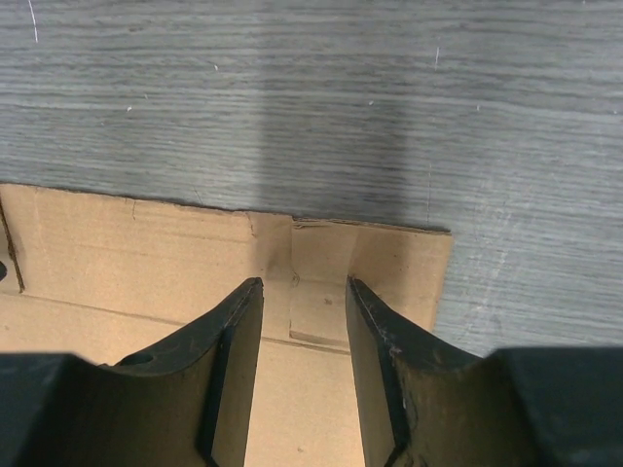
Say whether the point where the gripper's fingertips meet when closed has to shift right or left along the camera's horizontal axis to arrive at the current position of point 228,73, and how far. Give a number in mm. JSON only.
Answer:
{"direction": "left", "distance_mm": 25}

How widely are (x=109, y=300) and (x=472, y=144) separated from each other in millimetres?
171

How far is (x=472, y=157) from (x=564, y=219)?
0.038 m

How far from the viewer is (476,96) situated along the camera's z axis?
120 millimetres

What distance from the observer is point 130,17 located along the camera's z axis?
0.132m

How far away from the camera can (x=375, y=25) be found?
11.8 cm

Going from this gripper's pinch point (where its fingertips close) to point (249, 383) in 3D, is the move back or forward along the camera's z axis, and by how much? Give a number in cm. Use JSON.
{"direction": "back", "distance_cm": 3.3}

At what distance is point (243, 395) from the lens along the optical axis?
0.106 metres

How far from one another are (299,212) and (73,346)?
0.147m

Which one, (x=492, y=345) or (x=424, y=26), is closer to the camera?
(x=424, y=26)

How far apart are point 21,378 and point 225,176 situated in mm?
120

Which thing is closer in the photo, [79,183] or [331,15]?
[331,15]

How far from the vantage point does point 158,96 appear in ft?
0.461

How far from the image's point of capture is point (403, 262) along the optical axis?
145 millimetres

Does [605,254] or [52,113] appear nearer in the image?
[605,254]

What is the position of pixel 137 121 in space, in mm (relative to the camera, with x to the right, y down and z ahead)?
(-65, -45, 146)

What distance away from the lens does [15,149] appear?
0.162 meters

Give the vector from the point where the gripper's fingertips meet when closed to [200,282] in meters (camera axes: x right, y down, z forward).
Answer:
(-0.044, 0.002, 0.018)

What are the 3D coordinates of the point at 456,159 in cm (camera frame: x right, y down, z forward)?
(5.0, -2.6, 12.8)

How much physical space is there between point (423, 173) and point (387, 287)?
0.046m

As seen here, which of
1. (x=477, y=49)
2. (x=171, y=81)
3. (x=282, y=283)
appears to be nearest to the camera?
(x=477, y=49)

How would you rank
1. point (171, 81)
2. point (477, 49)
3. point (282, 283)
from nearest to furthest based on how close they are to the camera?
1. point (477, 49)
2. point (171, 81)
3. point (282, 283)

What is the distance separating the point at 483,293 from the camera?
0.470 ft

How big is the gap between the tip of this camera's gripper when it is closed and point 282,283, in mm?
12

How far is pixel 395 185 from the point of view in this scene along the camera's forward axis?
135 millimetres

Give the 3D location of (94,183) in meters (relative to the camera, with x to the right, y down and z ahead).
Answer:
(-0.089, -0.023, 0.160)

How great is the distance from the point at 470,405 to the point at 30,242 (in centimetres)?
20.3
